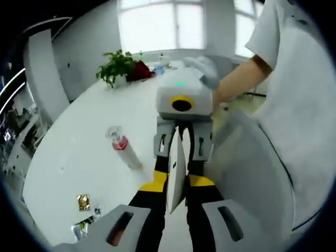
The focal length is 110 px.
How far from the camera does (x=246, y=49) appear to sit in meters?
1.633

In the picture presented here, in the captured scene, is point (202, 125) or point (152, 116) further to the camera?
point (152, 116)

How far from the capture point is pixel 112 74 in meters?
0.766

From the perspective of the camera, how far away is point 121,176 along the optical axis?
320 mm

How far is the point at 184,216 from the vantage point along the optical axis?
22.5 cm

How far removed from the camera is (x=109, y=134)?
23.2cm

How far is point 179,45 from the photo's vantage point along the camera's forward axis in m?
1.847

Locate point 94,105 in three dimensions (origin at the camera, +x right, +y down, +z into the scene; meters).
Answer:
(-0.580, -0.155, 0.704)

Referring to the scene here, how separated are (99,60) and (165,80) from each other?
114.19 inches

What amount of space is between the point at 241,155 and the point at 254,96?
9.610 ft

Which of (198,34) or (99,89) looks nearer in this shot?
(99,89)

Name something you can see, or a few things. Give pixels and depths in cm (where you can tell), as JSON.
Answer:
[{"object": "red band", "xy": [121, 143]}, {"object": "big white table", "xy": [73, 158]}, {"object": "green plant", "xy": [117, 67], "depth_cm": 74.9}]

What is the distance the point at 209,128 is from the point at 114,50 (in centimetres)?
270.2

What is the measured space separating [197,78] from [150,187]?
0.121 metres

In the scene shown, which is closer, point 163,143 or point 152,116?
point 163,143

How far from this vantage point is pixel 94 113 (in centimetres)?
61.4

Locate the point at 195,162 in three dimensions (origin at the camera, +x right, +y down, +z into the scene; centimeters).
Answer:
(3.4, 4.9, 14.3)

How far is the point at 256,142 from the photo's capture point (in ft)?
0.631
